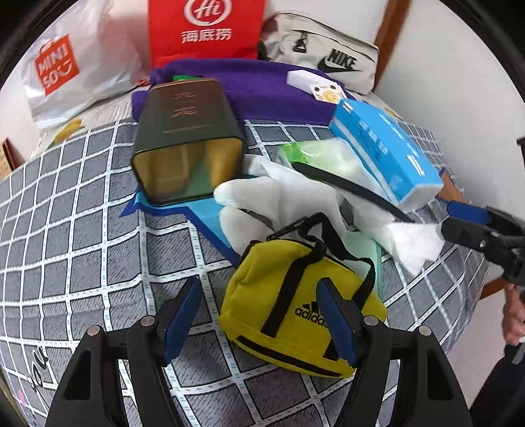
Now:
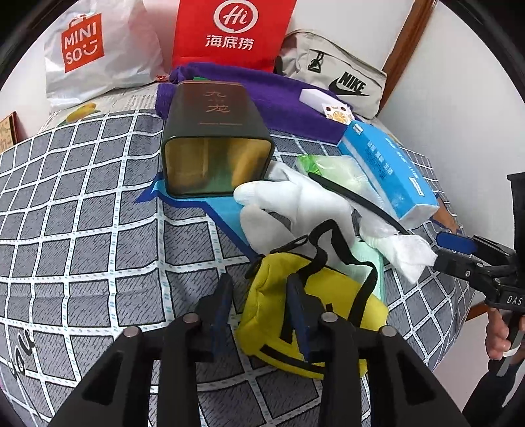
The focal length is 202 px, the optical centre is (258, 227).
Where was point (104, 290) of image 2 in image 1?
[100, 305]
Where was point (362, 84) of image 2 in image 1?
[352, 59]
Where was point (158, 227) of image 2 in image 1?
[141, 240]
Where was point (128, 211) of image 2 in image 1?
[115, 226]
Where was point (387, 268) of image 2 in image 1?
[387, 258]
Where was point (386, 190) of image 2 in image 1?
[382, 171]
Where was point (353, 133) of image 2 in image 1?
[343, 112]
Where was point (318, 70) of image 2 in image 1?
[304, 50]
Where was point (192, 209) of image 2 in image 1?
[174, 216]
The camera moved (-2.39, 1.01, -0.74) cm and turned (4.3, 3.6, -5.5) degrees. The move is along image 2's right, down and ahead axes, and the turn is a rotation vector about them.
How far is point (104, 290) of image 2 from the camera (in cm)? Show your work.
Match in image 1: (100, 305)
Lens distortion: too large to triangulate
Estimated depth ≈ 10.1 cm
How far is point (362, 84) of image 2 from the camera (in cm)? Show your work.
Match in image 1: (352, 59)
Lens distortion: too large to triangulate
Estimated depth ≈ 38.1 cm
